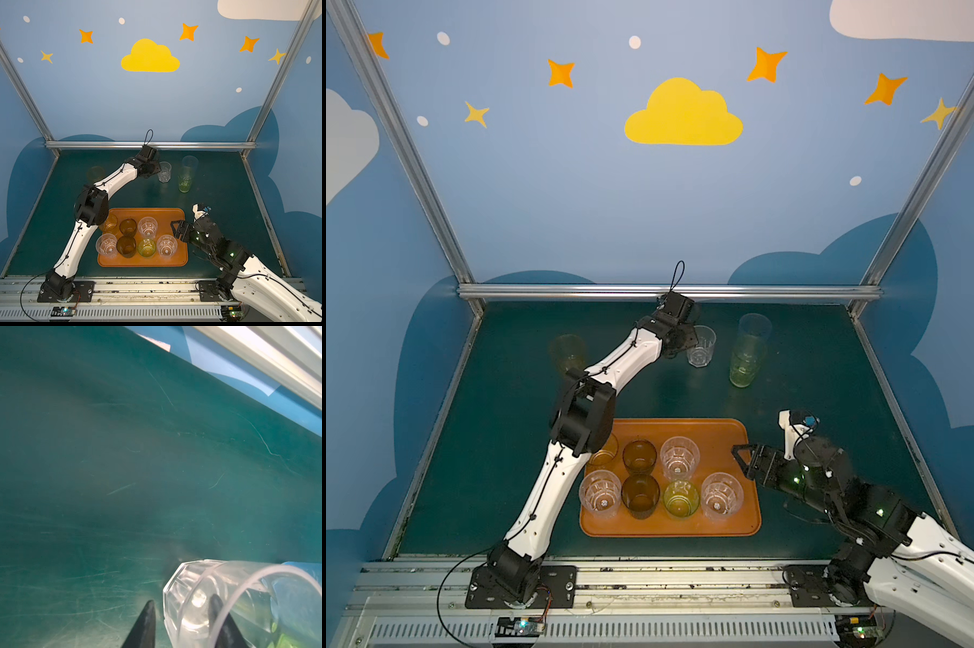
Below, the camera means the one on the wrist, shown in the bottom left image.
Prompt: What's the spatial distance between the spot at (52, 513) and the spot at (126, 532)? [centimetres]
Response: 5.1 centimetres

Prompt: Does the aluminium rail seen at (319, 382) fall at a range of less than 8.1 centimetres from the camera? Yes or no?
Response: no

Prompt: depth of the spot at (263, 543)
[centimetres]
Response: 18.8 centimetres

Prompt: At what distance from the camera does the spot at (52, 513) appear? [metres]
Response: 0.133 metres

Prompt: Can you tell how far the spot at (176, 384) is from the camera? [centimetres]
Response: 19.0 centimetres

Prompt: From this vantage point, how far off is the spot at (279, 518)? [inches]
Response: 8.0 inches

